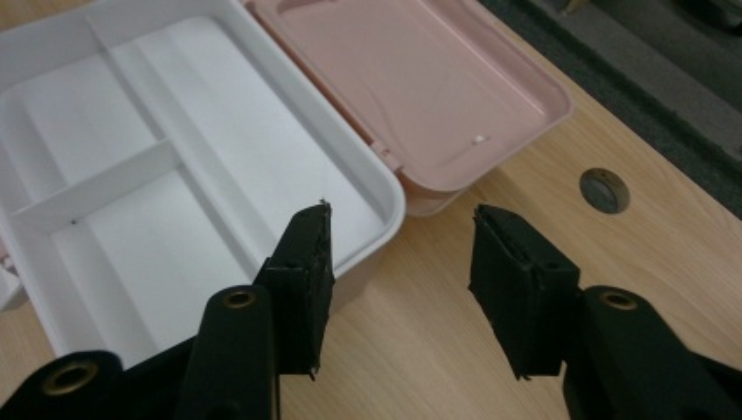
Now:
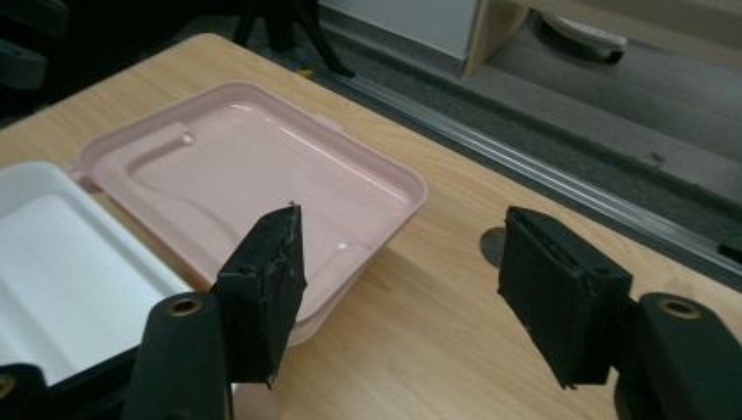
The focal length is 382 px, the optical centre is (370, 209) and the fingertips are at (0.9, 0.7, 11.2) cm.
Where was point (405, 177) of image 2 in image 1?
[548, 88]
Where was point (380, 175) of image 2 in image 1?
[522, 82]
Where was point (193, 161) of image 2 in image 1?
[337, 20]
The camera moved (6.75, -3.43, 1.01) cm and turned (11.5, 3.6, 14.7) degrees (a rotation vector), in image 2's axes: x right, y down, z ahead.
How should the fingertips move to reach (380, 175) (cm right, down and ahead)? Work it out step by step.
Match in image 1: (522, 82)
Lens distortion: small
With the camera's turn undone = (522, 82) rotated by (-11.5, -3.6, -14.7) degrees = (463, 135)
Shift in x = 463 - 380 = 83 px
Pixels from centre = 463 - 370 = 93 px
Depth = (focal length * move right - pixels from centre * move ahead) / shift = (382 * 6.75 - 93 * 1.01) / 83 = (2578.5 - 93.93) / 83 = 2484.57 / 83 = 29.9 cm
Right of the camera = (x - centre x) * depth / focal length = (380 - 370) * 29.9 / 382 = 0.8 cm
Down from the camera = (y - centre y) * depth / focal length = (175 - 209) * 29.9 / 382 = -2.7 cm
Offset = (right, down, depth) - fingertips = (0.8, -2.7, 29.9) - (0.9, 0.7, 11.2) = (-0.1, -3.4, 18.7) cm
Between the fingers? no
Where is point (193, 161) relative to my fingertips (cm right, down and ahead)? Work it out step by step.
Match in image 1: (337, 20)
Lens distortion: small
With the camera's turn undone = (337, 20) rotated by (-11.5, -3.6, -14.7) degrees = (281, 122)
Shift in x = 281 - 193 = 88 px
Pixels from centre = 281 - 370 = -89 px
Depth = (focal length * move right - pixels from centre * move ahead) / shift = (382 * 6.75 - (-89) * 1.01) / 88 = (2578.5 - (-89.89)) / 88 = 2668.39 / 88 = 30.3 cm
Right of the camera = (x - centre x) * depth / focal length = (193 - 370) * 30.3 / 382 = -14.0 cm
Down from the camera = (y - centre y) * depth / focal length = (161 - 209) * 30.3 / 382 = -3.8 cm
Offset = (right, down, depth) - fingertips = (-14.0, -3.8, 30.3) - (0.9, 0.7, 11.2) = (-14.9, -4.5, 19.1) cm
Between the fingers? no
